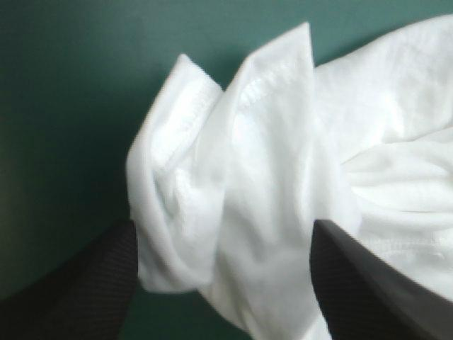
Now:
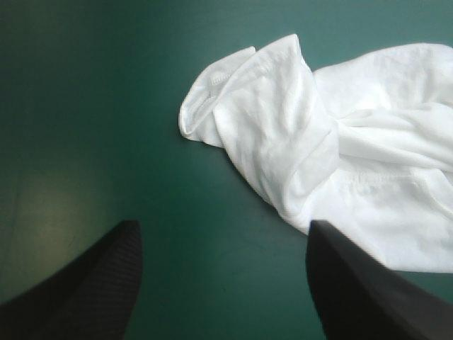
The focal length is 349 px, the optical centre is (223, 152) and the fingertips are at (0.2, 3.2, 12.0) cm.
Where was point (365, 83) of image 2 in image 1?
[372, 96]
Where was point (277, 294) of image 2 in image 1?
out of view
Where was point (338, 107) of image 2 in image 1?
[336, 147]
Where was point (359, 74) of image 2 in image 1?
[365, 83]
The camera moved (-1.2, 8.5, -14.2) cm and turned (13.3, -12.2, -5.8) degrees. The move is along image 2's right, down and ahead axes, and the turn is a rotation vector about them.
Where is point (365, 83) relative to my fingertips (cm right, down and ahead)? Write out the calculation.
Same point in image 1: (372, 96)
Lens distortion: small
Corrected for the turn = (372, 96) rotated by (-13.3, 12.2, 5.8) degrees = (471, 197)
Parallax in y = 197 - 83 = 114 px
Pixels from centre = 197 - 152 = 45 px
Depth = (focal length · move down - pixels from centre · move ahead) / parallax = (349 · 8.5 - 45 · (-14.2)) / 114 = (2966.5 - (-639)) / 114 = 3605.5 / 114 = 31.6 cm
Right of the camera = (x - centre x) · depth / focal length = (365 - 223) · 31.6 / 349 = 12.9 cm
Down from the camera = (y - centre y) · depth / focal length = (83 - 152) · 31.6 / 349 = -6.2 cm
Offset = (right, down, depth) - fingertips = (12.9, -6.2, 31.6) - (0.2, 3.2, 12.0) = (12.7, -9.4, 19.6) cm
Would closing now pinch that exact spot? no
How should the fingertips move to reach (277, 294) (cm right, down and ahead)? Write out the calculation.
Same point in image 1: out of view, so can't triangulate
Depth by eye ≈ 30.6 cm
Right of the camera ≈ 4.7 cm
Down from the camera ≈ 12.3 cm
Offset = (right, down, depth) - fingertips = (4.7, 12.3, 30.6) - (0.2, 3.2, 12.0) = (4.5, 9.1, 18.6) cm
Would closing now pinch that exact spot? no
